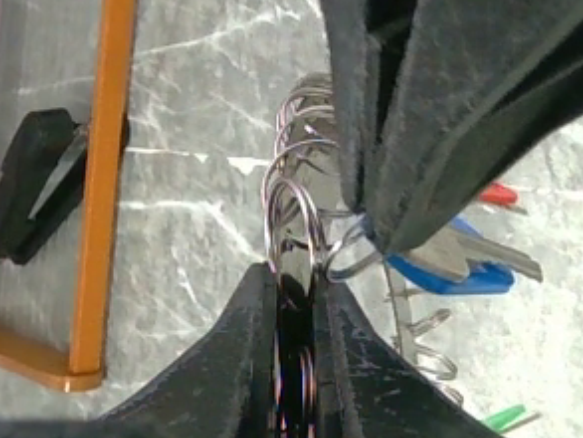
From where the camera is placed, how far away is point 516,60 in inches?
2.50

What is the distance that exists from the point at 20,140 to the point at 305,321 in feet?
1.45

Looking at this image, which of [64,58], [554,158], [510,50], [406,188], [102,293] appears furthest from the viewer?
[64,58]

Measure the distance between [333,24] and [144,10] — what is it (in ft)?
1.62

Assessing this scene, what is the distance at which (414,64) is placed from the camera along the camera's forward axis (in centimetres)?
7.6

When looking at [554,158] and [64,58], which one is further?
[64,58]

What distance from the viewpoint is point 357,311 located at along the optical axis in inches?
4.64

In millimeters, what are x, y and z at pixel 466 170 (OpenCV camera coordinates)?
(23, -6, 102)

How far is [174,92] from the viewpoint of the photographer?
0.54m

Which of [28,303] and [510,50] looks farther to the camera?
[28,303]

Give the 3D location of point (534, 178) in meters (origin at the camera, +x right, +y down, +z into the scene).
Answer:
(0.122, -0.021, 0.388)

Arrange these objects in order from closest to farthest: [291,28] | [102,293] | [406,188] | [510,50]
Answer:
[510,50] < [406,188] < [291,28] < [102,293]

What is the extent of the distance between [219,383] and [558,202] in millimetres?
323

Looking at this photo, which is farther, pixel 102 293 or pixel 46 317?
pixel 46 317

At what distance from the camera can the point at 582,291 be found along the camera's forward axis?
375 millimetres

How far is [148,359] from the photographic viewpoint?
1.810ft

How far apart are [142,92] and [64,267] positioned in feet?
0.50

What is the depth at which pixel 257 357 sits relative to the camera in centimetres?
10.0

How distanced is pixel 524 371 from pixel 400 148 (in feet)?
1.09

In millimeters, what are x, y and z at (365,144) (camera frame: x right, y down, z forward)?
(10, -10, 101)

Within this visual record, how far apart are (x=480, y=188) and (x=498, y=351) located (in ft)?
1.01

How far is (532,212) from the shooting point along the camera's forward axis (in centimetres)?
38.9

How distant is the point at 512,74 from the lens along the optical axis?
6.6 centimetres
